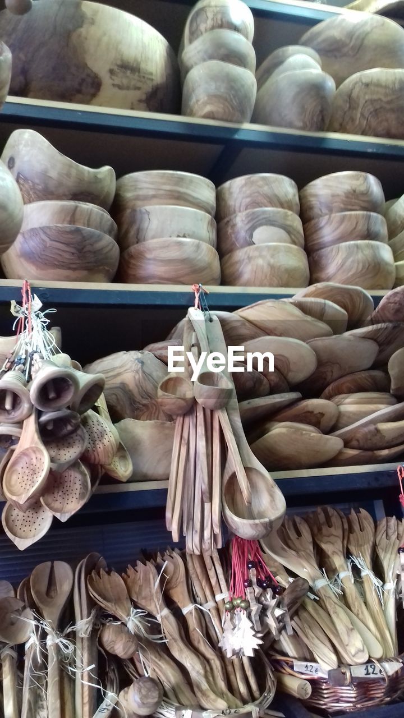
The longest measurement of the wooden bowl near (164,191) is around 5.3 inches.
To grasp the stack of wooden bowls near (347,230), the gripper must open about 4.7 inches.
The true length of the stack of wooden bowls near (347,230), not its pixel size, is 6.7 inches.
